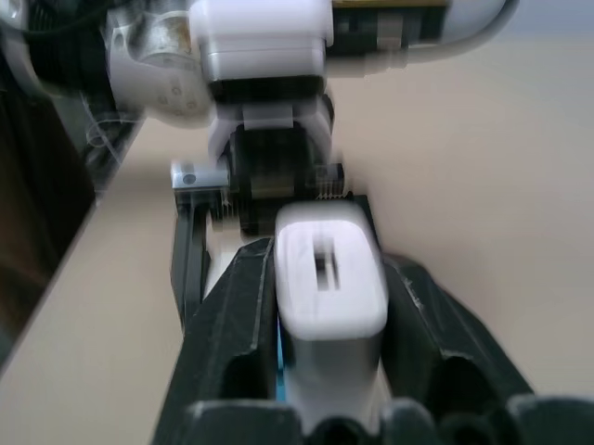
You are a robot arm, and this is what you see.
Estimate how far the point at column 213, row 137 lies from the point at column 38, row 95 in the physical scene. (Unit: millimetres) Just the number.
134
How far off is the point at column 295, row 113 from whoever took this picture (millimetres)? Just the number.
172
Of the two, the point at column 45, row 303 and the point at column 38, row 95, which is closest to the camera?
point at column 45, row 303
